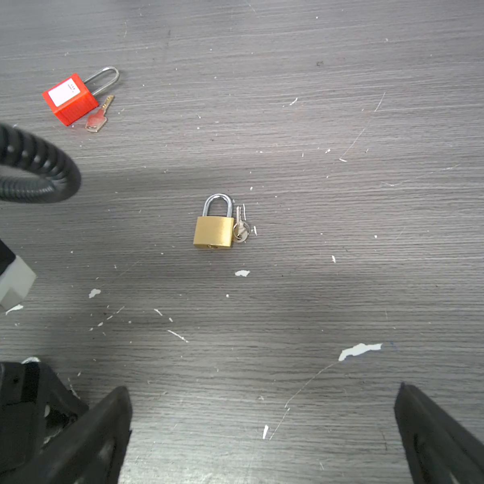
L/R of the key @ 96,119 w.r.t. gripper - Left.
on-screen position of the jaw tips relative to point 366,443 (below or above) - Above.
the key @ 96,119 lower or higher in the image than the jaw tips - Higher.
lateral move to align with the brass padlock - 45 mm to the left.
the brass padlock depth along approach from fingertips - 168 mm.
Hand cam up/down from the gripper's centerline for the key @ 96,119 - Up.
